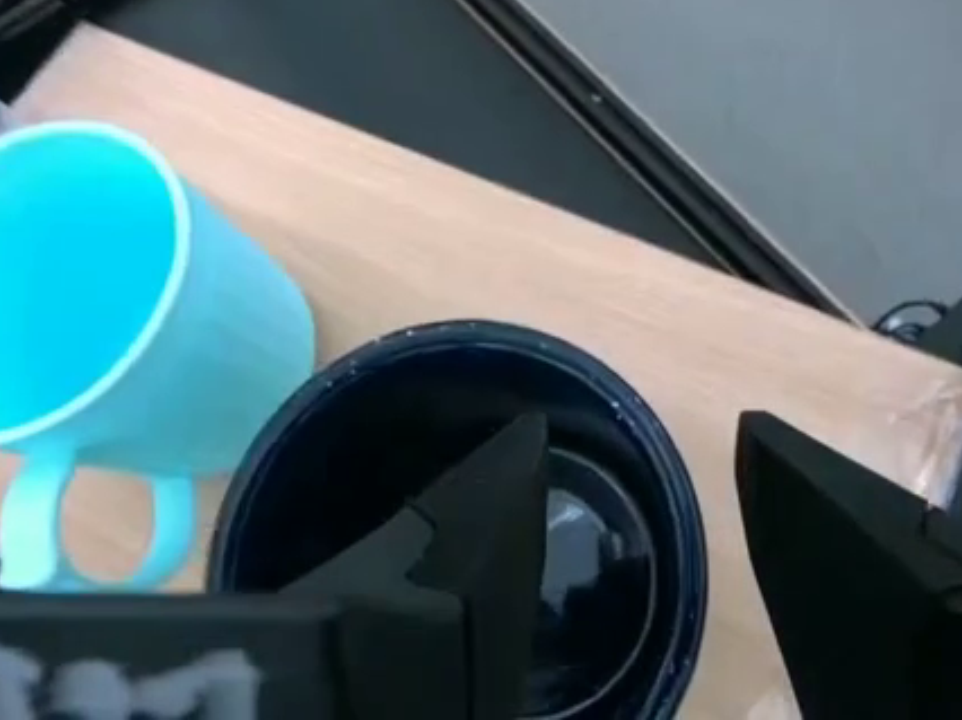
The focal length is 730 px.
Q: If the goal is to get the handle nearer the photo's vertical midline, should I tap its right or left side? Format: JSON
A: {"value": "left"}
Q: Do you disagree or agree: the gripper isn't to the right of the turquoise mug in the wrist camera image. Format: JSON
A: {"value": "disagree"}
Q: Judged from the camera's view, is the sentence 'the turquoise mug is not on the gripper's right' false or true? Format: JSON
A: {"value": "true"}
